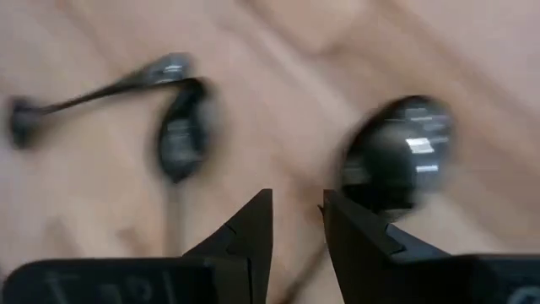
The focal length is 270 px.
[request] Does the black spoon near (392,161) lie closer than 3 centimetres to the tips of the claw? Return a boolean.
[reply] False
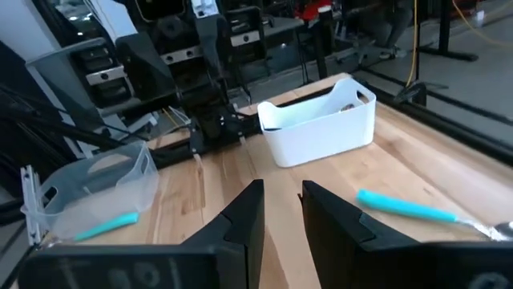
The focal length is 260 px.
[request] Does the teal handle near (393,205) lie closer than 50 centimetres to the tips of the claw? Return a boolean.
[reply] True
